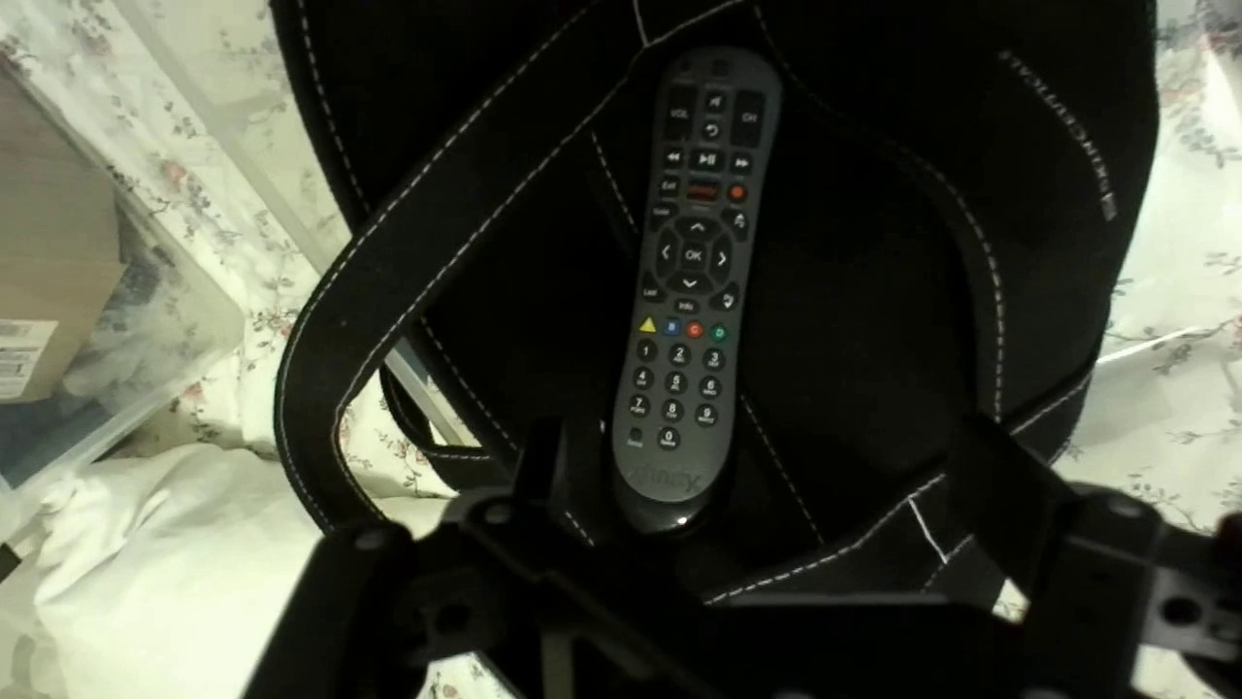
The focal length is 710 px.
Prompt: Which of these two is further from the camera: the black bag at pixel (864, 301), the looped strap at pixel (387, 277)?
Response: the black bag

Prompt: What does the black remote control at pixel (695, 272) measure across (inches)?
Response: 1.6 in

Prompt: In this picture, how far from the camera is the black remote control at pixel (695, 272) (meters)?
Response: 0.271 m

